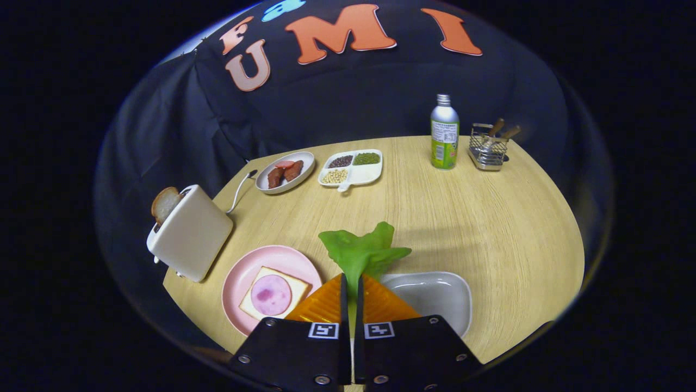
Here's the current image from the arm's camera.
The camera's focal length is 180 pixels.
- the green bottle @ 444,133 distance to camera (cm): 30.9
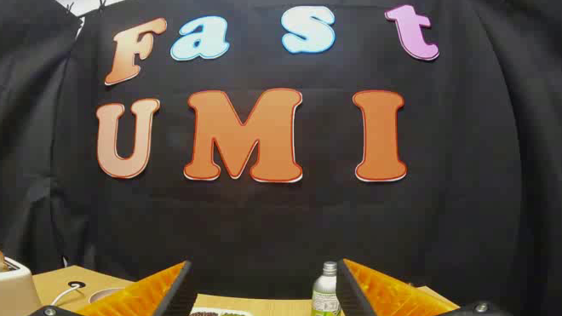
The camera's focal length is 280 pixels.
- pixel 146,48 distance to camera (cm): 101.9
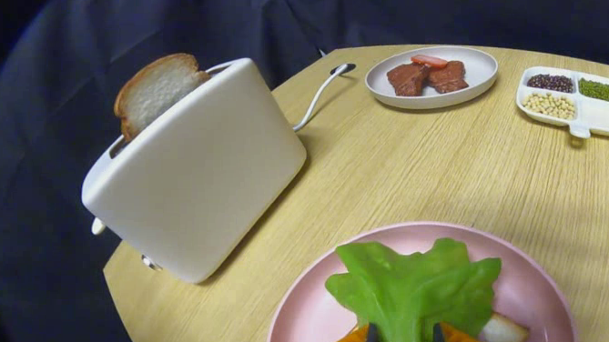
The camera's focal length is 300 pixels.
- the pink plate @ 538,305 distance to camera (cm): 12.4
